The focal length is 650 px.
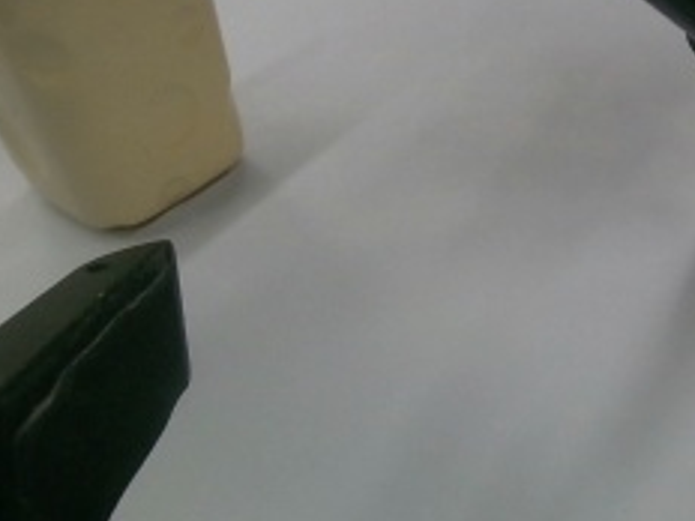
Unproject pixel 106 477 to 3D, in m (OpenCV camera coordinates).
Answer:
(-0.026, 0.024, 0.077)

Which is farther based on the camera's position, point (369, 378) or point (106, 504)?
point (369, 378)

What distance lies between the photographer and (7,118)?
0.865 ft

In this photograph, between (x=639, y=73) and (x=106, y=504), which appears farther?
(x=639, y=73)

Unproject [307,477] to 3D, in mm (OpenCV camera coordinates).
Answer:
(-11, 64, 200)

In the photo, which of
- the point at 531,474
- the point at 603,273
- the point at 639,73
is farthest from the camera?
the point at 639,73

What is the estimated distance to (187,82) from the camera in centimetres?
26.3

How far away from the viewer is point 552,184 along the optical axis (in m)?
0.29

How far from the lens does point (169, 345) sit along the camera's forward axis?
9.1cm

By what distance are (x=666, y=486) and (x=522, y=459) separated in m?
0.04

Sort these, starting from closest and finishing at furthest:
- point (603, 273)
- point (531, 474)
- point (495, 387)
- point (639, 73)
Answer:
point (531, 474) < point (495, 387) < point (603, 273) < point (639, 73)

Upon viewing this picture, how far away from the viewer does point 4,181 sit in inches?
12.72

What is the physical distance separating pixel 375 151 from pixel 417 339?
0.12 m

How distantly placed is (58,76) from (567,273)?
0.646ft

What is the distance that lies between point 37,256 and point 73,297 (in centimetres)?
22.5

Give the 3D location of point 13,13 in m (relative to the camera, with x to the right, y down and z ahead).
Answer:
(-0.105, -0.078, 0.213)

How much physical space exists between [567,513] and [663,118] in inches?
8.74

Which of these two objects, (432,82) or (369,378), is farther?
(432,82)

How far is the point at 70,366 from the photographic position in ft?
0.23

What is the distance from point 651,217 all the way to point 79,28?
0.23 m

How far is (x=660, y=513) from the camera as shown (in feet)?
0.59

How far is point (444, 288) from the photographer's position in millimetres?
248

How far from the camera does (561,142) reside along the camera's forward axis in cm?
31.0
